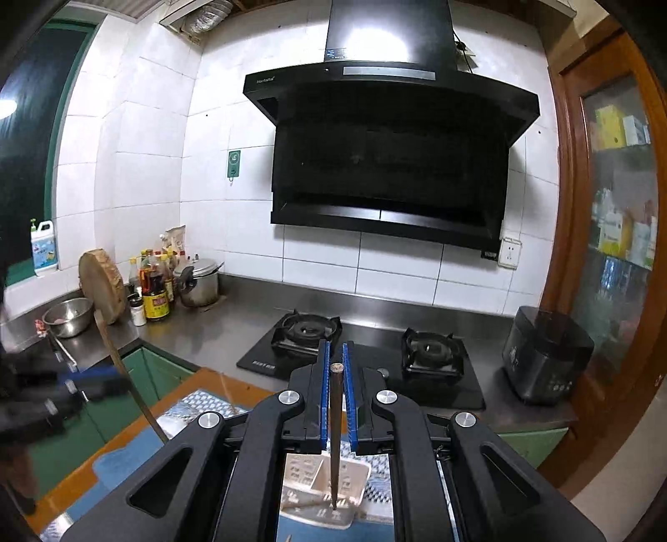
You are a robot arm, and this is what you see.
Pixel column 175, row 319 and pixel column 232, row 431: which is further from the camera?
Pixel column 175, row 319.
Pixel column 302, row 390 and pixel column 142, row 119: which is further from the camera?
Pixel column 142, row 119.
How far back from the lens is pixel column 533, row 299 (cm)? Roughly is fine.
Approximately 86 cm.
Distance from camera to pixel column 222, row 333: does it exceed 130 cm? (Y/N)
N.
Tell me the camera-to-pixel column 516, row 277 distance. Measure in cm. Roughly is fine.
Approximately 87 cm.
